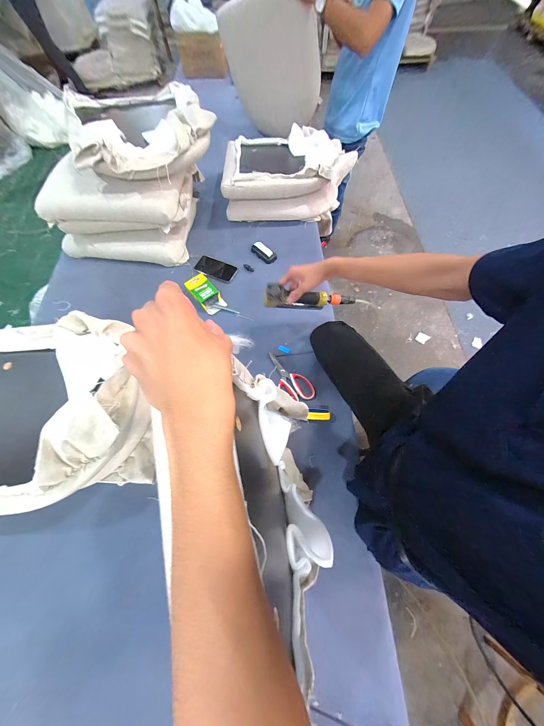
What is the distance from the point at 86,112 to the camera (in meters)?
0.849

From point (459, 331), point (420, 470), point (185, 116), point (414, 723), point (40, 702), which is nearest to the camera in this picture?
point (420, 470)

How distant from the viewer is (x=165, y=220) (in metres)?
0.794

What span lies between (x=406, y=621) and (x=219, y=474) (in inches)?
62.09

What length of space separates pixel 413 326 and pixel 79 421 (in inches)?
70.45

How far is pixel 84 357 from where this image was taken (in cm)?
55.9

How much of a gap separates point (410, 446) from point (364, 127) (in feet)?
4.889

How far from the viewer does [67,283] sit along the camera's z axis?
2.915 feet

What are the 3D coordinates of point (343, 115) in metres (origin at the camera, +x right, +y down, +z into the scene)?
(0.340, -1.174, 1.087)

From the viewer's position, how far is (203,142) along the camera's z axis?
0.796 m

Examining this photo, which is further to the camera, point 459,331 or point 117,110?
point 459,331

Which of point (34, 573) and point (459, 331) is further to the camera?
point (459, 331)

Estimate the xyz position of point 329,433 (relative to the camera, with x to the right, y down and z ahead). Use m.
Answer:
(0.157, 0.194, 0.629)

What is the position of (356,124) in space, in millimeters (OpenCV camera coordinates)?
(406, -1150, 1105)

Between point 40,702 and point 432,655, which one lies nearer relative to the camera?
point 40,702

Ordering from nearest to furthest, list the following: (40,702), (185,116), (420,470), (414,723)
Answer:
(420,470) → (40,702) → (185,116) → (414,723)

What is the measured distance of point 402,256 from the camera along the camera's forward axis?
43.9 cm

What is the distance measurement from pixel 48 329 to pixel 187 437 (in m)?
0.732

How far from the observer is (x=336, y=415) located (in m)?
0.650

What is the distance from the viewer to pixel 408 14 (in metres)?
0.730

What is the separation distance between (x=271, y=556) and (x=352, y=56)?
1653mm

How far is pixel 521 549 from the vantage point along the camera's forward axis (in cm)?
16.7

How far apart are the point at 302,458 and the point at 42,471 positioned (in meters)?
0.551
